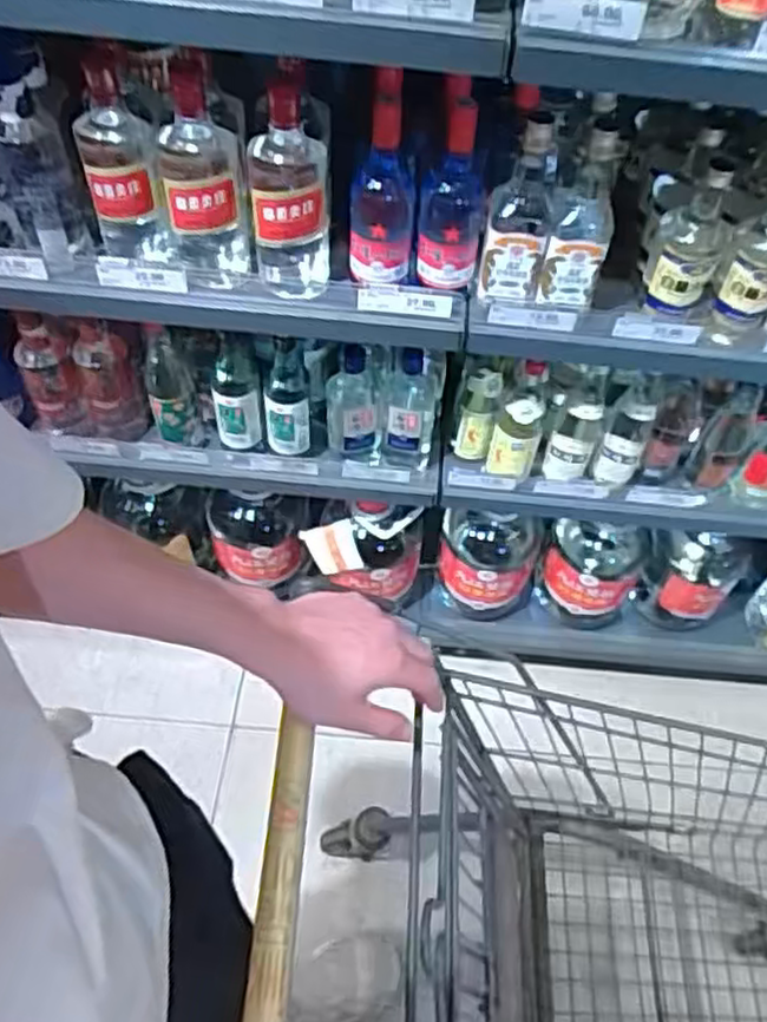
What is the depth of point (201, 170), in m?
0.848
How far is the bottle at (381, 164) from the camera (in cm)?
87.0
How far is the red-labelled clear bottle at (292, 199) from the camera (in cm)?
89.3
